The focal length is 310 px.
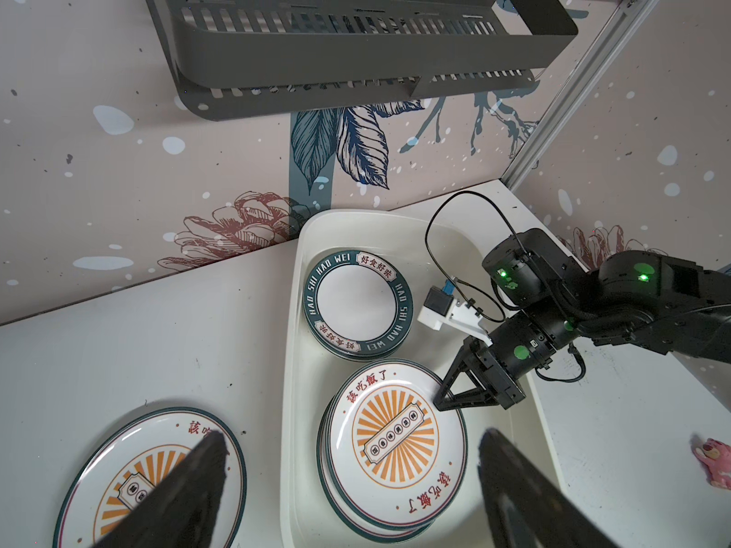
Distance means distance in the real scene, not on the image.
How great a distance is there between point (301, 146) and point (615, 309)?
0.425 metres

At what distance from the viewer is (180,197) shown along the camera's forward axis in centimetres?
41.3

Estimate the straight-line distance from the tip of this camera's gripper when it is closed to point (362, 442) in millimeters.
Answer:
345

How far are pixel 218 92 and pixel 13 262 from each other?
36.5 centimetres

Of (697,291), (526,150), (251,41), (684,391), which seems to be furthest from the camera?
(526,150)

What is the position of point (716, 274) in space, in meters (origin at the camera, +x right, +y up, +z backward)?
(0.305, 0.000, -0.283)

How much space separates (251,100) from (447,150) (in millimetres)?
530

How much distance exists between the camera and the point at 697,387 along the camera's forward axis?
62.4 cm

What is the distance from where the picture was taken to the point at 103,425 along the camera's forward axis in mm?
361

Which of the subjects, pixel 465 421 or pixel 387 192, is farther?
pixel 387 192

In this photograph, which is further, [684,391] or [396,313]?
[684,391]

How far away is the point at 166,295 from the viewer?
1.515ft

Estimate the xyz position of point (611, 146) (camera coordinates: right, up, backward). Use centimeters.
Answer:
(52.9, 25.7, -68.4)

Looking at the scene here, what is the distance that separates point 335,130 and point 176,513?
485mm

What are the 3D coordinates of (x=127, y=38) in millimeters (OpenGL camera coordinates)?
(-221, 204, -271)

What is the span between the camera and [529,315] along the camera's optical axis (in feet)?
1.190

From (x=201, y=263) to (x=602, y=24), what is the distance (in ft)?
2.830

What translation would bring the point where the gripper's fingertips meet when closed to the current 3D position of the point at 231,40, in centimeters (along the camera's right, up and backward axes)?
(-7.2, 17.5, -7.7)

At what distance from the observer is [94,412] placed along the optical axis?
36.5 cm

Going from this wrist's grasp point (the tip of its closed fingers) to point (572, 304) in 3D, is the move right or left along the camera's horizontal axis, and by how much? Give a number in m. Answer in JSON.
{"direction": "right", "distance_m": 0.214}

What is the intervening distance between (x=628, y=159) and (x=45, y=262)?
3.352 feet

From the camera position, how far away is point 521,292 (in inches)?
13.76

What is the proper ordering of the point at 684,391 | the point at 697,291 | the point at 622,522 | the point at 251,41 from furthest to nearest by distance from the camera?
1. the point at 684,391
2. the point at 622,522
3. the point at 697,291
4. the point at 251,41

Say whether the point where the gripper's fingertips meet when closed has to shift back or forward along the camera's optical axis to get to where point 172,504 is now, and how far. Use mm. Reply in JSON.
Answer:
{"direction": "back", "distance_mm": 29}

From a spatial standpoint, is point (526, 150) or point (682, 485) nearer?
point (682, 485)

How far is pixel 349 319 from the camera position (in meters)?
0.491

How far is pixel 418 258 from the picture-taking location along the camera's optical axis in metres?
0.599
